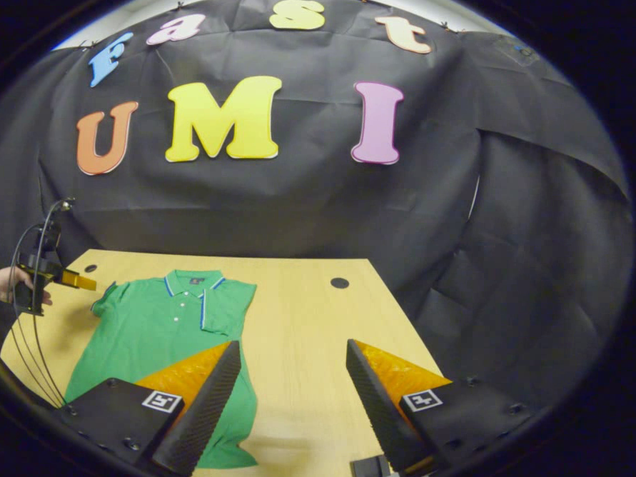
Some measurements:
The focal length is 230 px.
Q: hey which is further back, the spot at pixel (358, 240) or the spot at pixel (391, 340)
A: The farther one is the spot at pixel (358, 240).
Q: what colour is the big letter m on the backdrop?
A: yellow
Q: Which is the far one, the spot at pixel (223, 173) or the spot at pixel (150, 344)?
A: The spot at pixel (223, 173) is deeper.
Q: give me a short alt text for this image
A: a gripper's view of a polo shirt on a wooden table in front of a black backdrop with colourful letters.
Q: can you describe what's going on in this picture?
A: a green polo shirt is laid out on a light wooden table, with one sleeve folded over its front. a hand at the left holds a gripper device near the shirt, and another gripper's two jaws show at the bottom. behind the table, a black cloth backdrop has colourful letters on it spelling fast umi.
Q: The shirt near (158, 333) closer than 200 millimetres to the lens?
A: no
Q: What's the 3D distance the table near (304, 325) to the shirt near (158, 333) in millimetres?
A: 335 millimetres
